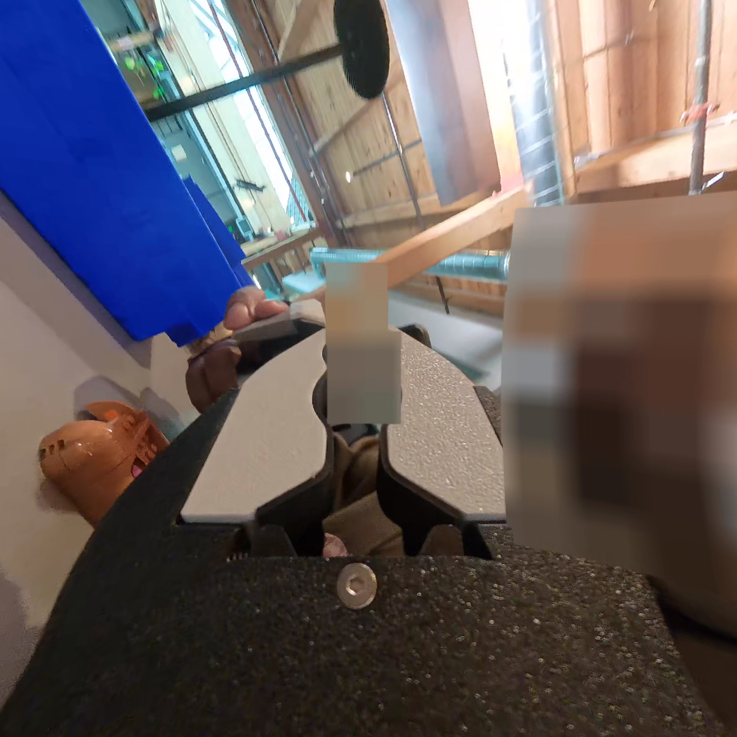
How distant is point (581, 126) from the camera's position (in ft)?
7.303

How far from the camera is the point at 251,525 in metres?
0.063

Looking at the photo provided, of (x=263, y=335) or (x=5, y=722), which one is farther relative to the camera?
(x=263, y=335)

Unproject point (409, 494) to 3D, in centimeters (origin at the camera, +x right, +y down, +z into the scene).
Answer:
(0.8, 2.5, 7.0)

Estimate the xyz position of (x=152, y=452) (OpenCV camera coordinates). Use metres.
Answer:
(-0.113, 0.044, 0.174)

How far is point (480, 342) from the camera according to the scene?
3.437m

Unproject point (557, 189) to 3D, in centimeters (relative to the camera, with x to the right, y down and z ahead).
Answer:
(101.8, -97.1, 182.9)

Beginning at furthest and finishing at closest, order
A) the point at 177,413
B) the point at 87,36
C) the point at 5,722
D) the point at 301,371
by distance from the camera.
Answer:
1. the point at 177,413
2. the point at 87,36
3. the point at 301,371
4. the point at 5,722

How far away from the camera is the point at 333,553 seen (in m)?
0.258

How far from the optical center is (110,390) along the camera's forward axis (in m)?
0.206

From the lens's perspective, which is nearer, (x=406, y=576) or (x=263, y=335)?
(x=406, y=576)

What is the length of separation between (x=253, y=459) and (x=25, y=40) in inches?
11.11

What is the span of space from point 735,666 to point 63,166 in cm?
50.9

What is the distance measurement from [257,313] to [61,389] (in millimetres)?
104

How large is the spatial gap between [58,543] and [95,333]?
161 millimetres

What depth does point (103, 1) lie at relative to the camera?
4.409m

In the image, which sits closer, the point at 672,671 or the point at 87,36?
the point at 672,671

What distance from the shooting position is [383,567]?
53mm

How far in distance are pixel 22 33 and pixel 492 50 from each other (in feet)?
8.507

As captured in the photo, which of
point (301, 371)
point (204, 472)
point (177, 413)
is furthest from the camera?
point (177, 413)

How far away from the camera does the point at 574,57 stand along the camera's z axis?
203.8cm

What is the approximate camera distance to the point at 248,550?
0.064 metres

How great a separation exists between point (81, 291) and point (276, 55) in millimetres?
6530
